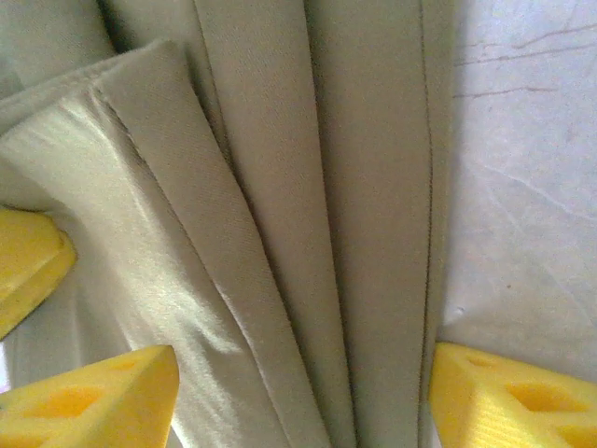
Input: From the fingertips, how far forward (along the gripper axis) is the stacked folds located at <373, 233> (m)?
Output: 0.008
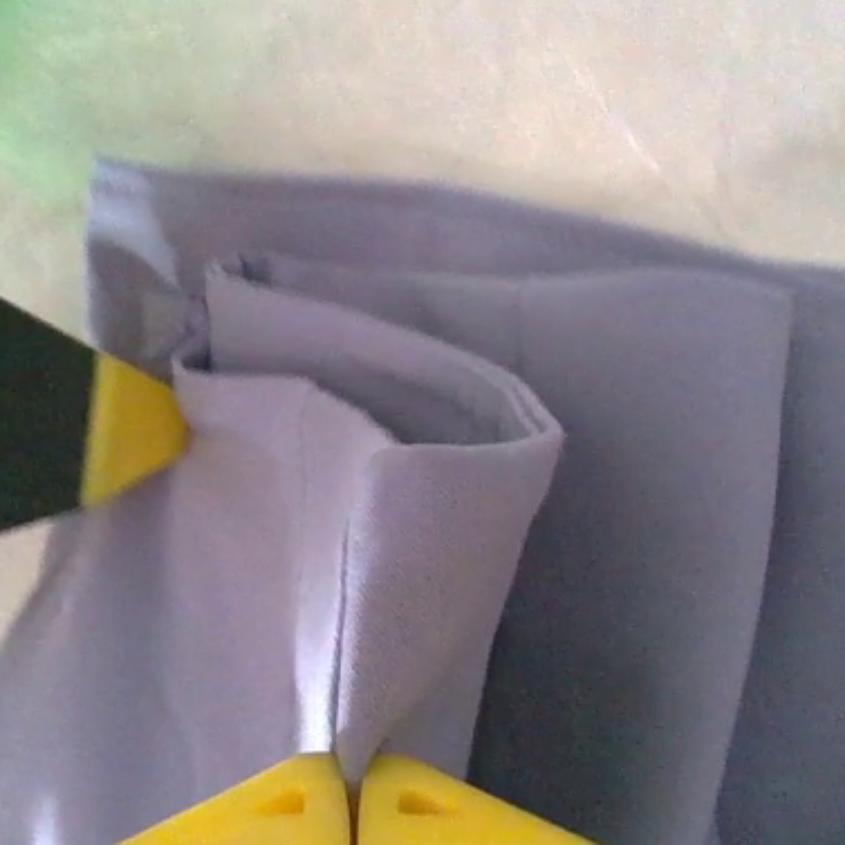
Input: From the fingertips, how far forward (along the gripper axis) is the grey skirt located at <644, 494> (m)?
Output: 0.075
